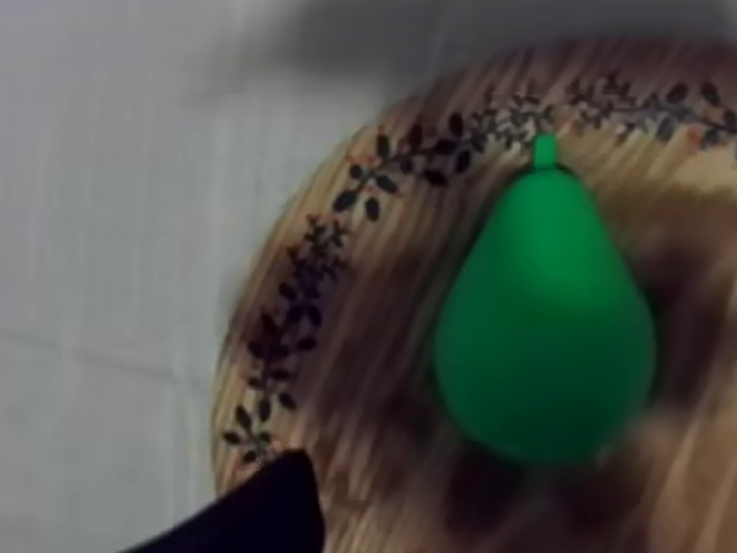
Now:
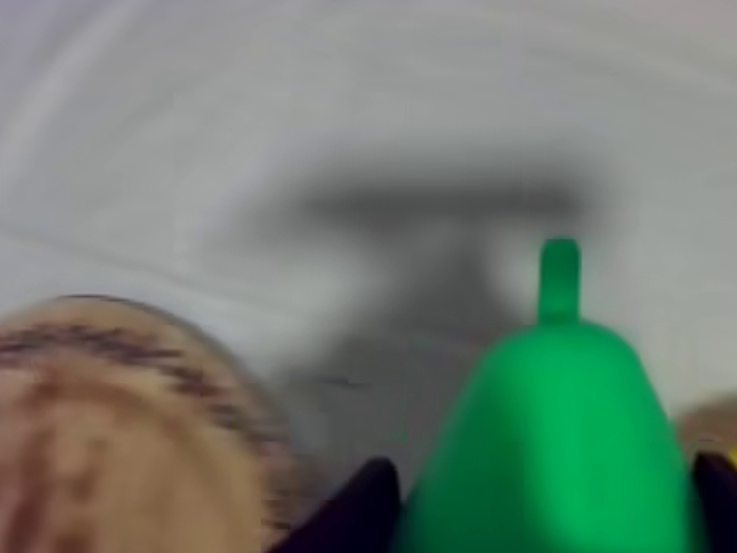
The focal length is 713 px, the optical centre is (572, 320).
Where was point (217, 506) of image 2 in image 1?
out of view
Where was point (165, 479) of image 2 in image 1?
out of view
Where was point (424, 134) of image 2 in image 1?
out of view
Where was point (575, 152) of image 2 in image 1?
out of view
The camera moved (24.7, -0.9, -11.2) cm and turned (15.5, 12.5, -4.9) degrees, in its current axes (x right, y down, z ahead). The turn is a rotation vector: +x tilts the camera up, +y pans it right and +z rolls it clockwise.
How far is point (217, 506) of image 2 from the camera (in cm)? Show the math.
In image 1: out of view, so can't triangulate
Depth by eye ≈ 34.0 cm
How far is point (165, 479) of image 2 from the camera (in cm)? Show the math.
In image 1: out of view, so can't triangulate
Depth by eye ≈ 33.7 cm
